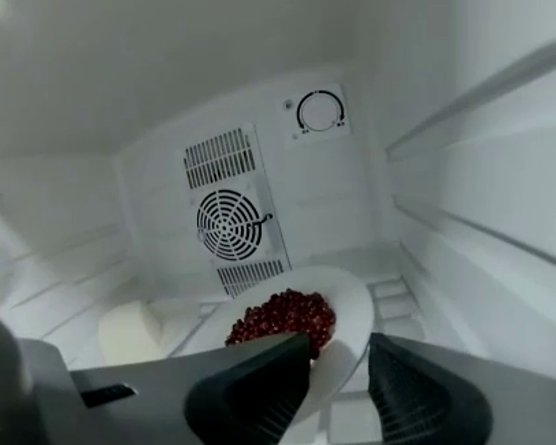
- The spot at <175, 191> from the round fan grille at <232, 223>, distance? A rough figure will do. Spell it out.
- Nine centimetres
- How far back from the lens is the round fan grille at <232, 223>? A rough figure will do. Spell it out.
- Twenty-four centimetres
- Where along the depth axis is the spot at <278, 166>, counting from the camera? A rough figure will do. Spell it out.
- Twenty-two centimetres
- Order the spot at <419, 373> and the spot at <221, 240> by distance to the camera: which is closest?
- The spot at <419, 373>
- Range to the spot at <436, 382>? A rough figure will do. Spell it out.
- Four centimetres
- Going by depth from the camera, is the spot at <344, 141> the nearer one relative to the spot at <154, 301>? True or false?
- True
